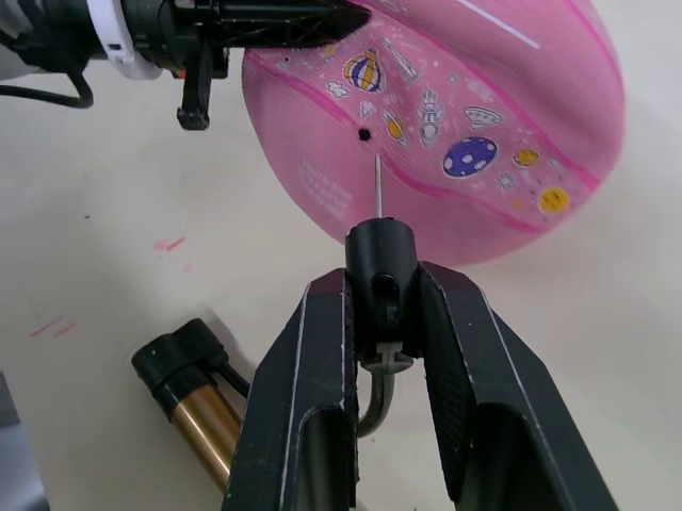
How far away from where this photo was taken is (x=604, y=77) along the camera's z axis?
0.506 ft

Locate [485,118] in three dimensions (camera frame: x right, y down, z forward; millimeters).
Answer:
(63, -58, 185)

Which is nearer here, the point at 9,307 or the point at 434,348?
the point at 434,348

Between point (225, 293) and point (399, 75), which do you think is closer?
point (399, 75)

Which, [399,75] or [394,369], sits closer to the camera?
[394,369]

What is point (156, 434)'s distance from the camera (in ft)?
0.788

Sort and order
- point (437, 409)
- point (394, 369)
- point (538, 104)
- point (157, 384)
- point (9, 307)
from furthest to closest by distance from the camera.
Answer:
point (9, 307)
point (157, 384)
point (538, 104)
point (394, 369)
point (437, 409)

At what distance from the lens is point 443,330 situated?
0.239ft

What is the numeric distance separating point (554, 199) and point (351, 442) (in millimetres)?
149

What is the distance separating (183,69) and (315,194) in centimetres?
8.6

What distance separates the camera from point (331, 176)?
19.8 cm

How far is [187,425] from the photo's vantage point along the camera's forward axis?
214 mm

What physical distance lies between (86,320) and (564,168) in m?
0.292

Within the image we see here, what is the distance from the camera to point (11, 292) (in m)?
0.286

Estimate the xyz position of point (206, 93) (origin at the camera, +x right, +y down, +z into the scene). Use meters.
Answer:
(-0.062, -0.071, 0.186)

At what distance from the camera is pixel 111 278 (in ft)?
0.930

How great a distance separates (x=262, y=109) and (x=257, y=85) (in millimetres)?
12

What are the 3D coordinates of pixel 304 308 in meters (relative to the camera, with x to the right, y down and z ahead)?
(-0.007, 0.011, 0.077)

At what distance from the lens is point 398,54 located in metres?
0.192

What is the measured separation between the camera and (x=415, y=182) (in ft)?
0.618

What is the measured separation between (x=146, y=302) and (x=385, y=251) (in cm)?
23.2

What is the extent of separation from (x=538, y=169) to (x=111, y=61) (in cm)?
19.6

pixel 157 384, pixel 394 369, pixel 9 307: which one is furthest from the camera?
pixel 9 307
